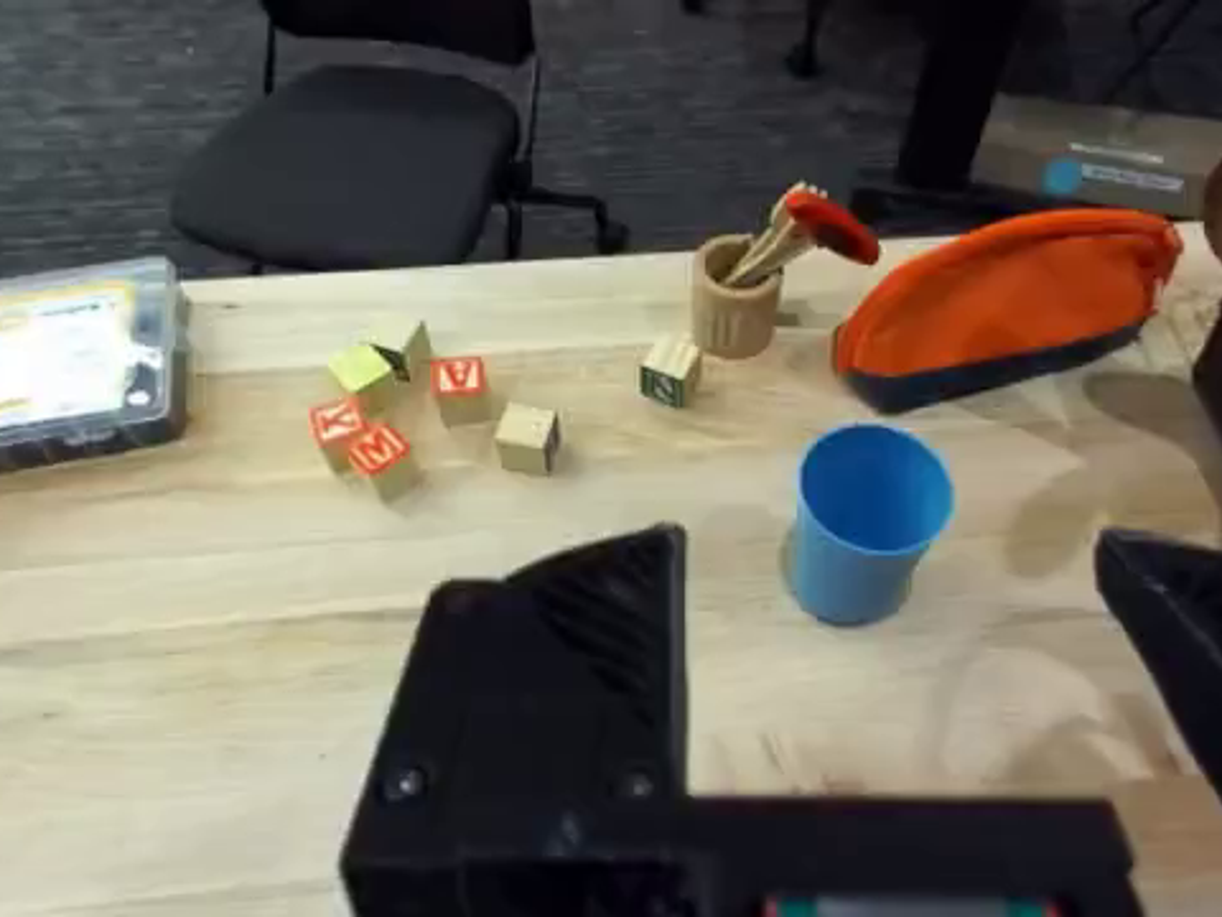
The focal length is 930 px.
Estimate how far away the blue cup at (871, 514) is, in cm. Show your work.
Real span ≈ 11.4 cm
Edges: (855, 626), (885, 424)
Span in the image = √((885 − 855)² + (626 − 424)²) = 204 px
Distance = focal length × real span / span in the image = 930 × 11.4 / 204 = 52.0 cm
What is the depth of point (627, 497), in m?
0.563
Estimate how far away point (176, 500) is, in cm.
55.5
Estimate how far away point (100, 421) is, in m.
0.547
